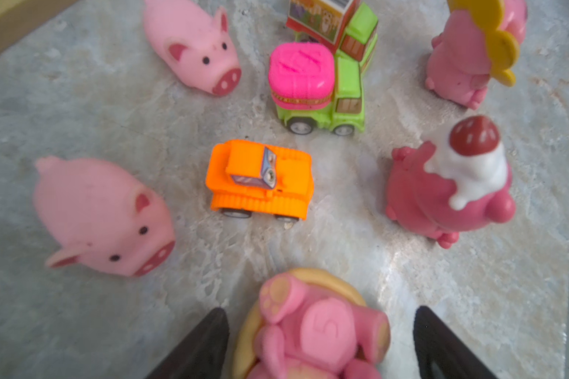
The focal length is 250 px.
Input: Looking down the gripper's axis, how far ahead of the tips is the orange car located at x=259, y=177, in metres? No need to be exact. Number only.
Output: 0.02
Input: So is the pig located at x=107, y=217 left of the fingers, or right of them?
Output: left
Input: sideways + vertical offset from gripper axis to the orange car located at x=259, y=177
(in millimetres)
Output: 21 to the left, 48 up
